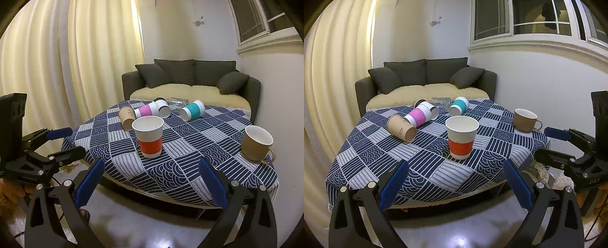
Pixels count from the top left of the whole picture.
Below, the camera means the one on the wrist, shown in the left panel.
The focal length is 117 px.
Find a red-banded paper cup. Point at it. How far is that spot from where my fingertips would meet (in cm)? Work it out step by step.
Where the fingertips would meet: at (152, 158), depth ≈ 12.9 cm
Red-banded paper cup: at (149, 135), depth ≈ 24.9 cm
Forward = object depth − fingertip depth = 24.9 − 12.9 = 12.0 cm
Right of the fingertips ≈ -0.5 cm
Down from the fingertips ≈ -1.7 cm
Straight-line distance = √(forward² + right² + down²) = √(12.0² + (-0.5)² + (-1.7)²) = 12.1 cm
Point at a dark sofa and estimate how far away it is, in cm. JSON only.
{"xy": [189, 76], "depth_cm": 127.7}
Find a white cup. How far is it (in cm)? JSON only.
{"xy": [163, 108], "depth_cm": 47.4}
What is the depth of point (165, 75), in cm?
129.8
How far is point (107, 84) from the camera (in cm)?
117.8
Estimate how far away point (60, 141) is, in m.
0.76
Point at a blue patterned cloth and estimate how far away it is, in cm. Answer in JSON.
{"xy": [189, 152], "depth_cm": 29.2}
